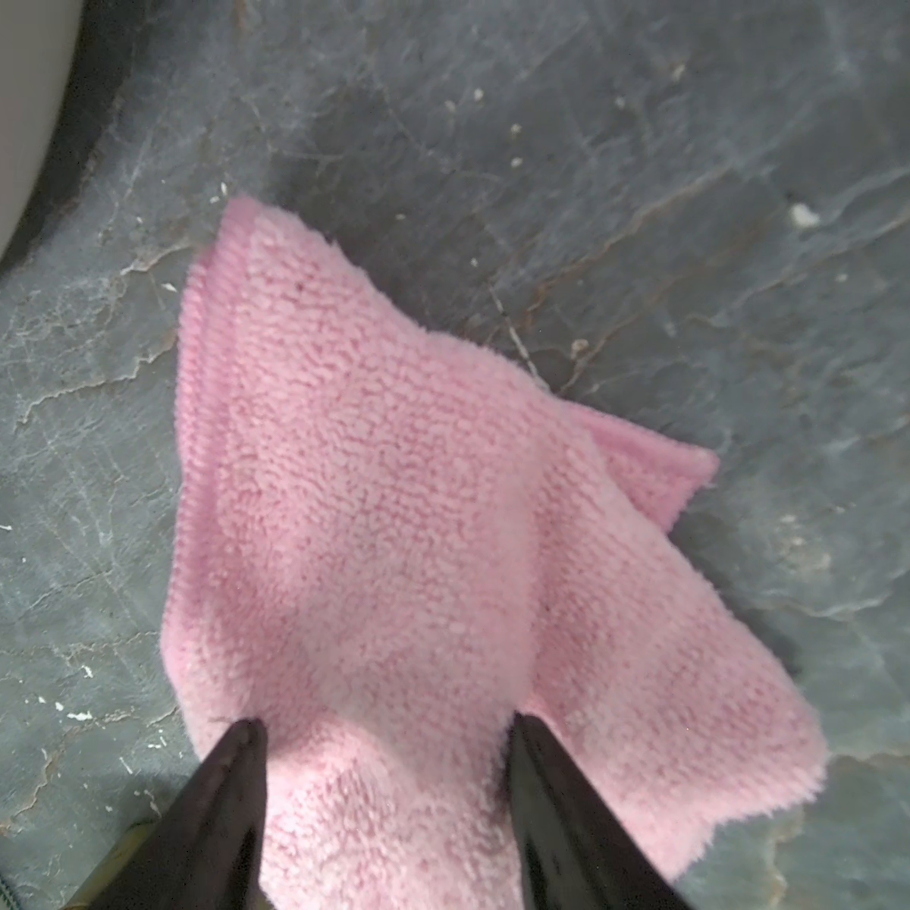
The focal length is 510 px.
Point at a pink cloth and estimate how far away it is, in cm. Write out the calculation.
Position in the image: (365, 487)
Opposite edges: (161, 652), (691, 445)
Size in pixels = sqrt((691 - 161)^2 + (652 - 445)^2) = 569 px
Physical size: about 11.5 cm
Depth = focal length * physical size / size in pixels = 510 * 11.5 / 569 = 10.3 cm
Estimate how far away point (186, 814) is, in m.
0.07
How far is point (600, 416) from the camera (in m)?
0.10
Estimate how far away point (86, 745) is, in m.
0.20
